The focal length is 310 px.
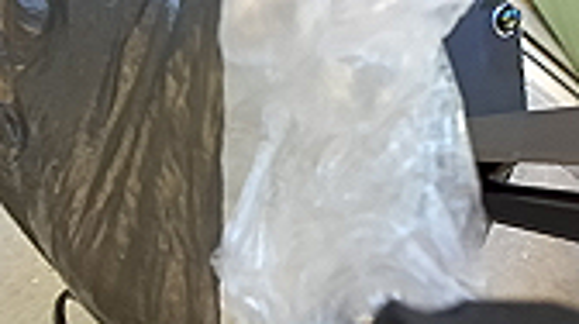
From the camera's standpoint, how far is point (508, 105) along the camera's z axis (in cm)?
52.6

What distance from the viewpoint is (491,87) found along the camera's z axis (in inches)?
20.22

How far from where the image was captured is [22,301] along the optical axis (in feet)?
1.803

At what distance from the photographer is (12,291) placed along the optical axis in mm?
546

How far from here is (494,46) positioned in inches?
20.92

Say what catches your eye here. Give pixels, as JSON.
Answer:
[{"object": "trash bag", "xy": [129, 174]}]

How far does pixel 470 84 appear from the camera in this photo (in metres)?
0.491
